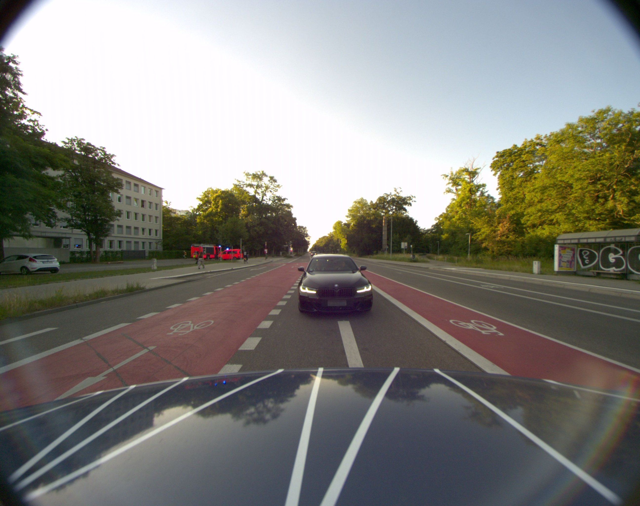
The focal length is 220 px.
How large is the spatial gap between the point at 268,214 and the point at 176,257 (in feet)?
72.7

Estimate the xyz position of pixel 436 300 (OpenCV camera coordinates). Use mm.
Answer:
(4000, 1567, 7812)

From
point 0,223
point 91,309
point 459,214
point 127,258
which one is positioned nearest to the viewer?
point 91,309

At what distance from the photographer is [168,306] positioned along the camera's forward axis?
7.45 m

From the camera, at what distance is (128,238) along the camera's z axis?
158 feet

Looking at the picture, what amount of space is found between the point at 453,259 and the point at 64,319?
1795 inches

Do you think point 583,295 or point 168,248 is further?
point 168,248

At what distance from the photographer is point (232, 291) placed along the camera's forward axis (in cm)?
969

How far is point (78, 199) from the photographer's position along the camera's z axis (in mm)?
29627

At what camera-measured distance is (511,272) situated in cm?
1856

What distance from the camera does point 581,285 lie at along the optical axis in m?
11.5

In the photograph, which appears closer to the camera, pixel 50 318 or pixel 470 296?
pixel 50 318

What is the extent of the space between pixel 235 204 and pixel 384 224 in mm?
41185

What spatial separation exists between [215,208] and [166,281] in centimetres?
5135

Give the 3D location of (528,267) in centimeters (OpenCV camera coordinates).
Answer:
(1712, 101, 1854)

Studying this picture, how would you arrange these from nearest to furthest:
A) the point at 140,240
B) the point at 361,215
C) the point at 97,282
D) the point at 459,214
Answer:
the point at 97,282 < the point at 459,214 < the point at 140,240 < the point at 361,215

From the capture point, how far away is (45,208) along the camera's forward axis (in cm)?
1626

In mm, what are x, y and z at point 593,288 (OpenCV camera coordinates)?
(12693, 1517, 10478)

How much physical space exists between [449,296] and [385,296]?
2.66m

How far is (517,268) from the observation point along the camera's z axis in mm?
19040

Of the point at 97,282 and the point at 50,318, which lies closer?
the point at 50,318

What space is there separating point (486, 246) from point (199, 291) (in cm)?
3686

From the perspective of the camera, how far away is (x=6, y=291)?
892 centimetres
